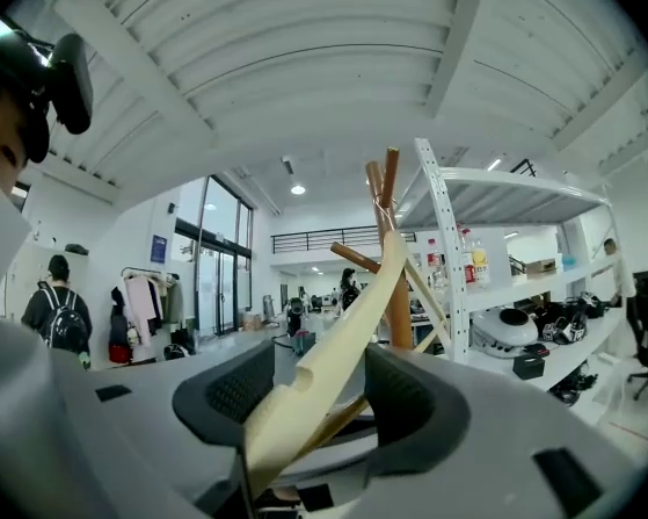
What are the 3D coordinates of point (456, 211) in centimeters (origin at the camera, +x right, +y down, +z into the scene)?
(74.1, -26.1, 83.6)

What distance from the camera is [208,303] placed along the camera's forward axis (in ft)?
12.895

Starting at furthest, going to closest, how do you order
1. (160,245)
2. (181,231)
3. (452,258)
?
(181,231) > (160,245) > (452,258)

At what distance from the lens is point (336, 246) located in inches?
10.78

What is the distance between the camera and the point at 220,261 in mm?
4545

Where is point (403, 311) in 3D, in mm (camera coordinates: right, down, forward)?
(119, 78, 245)

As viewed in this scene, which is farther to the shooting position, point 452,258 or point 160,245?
point 160,245

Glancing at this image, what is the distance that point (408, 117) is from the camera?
1.132 m

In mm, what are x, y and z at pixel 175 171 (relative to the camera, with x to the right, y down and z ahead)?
(-1568, -934, 1387)

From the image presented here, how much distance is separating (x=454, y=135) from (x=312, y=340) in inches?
137.38

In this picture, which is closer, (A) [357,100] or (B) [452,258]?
(B) [452,258]

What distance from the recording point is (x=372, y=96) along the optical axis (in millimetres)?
1006

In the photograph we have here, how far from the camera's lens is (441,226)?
1.572 feet

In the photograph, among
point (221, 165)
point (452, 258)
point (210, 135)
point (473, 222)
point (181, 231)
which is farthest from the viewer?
point (181, 231)

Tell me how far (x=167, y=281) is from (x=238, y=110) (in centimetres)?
276.8

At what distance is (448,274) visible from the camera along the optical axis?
45.7 cm

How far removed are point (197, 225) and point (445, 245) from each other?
479.9 centimetres

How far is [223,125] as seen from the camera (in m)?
1.136

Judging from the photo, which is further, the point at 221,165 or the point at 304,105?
the point at 221,165

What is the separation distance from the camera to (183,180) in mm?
1479

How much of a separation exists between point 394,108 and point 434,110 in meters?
0.321

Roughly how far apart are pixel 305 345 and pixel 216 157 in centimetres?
302.7

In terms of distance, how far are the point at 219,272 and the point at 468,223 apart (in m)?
5.269
